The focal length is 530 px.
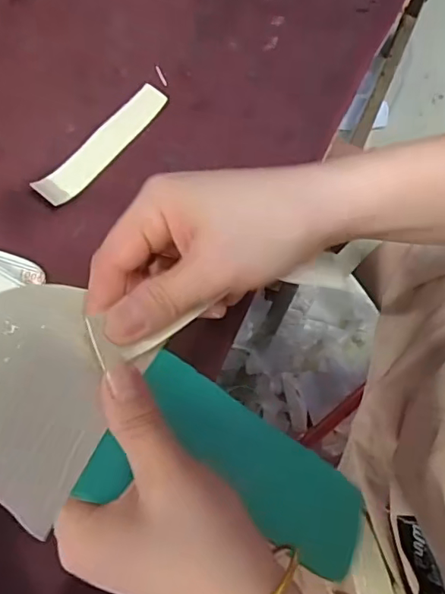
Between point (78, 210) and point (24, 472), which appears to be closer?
point (24, 472)

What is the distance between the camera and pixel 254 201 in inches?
9.09

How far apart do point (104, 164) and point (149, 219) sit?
0.189 m

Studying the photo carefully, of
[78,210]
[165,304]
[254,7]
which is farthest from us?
[254,7]

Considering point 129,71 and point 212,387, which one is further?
point 129,71

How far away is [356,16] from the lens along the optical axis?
0.434m

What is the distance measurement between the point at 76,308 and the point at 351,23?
0.345 metres

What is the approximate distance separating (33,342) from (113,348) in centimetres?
3.4

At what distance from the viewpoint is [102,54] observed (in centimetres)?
42.9

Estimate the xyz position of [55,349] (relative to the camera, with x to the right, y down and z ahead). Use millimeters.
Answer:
(-74, 23, 238)

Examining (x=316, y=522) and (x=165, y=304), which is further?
(x=316, y=522)

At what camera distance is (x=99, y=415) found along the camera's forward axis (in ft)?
0.779

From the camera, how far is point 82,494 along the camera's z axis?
222 mm

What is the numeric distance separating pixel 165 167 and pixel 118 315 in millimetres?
199

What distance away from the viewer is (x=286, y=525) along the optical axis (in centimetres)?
26.5

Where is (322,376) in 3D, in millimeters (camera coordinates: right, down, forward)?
(183, 146, 965)

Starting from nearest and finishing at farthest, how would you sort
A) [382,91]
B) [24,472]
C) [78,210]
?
1. [24,472]
2. [78,210]
3. [382,91]

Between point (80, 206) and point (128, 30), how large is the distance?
16.1 centimetres

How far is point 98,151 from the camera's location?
40.2cm

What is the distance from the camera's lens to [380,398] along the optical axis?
1.461 ft

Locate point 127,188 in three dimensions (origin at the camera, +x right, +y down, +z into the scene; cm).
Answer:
(-6.9, -8.0, 39.4)

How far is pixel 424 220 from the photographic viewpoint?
0.834ft

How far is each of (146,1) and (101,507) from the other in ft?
1.317
